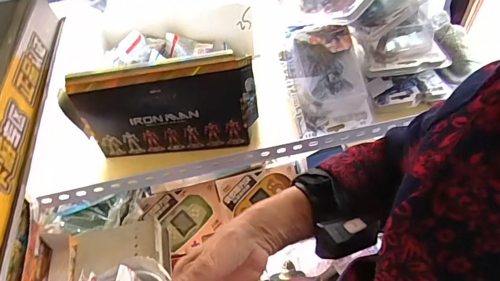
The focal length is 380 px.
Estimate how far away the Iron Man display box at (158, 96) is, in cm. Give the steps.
Edges: (64, 114), (255, 87)
Real size ≈ 28.0 cm
Size in the image = √((255 - 64)² + (114 - 87)²) = 193 px
Depth = focal length × real size / size in the image = 380 × 28.0 / 193 = 55.1 cm
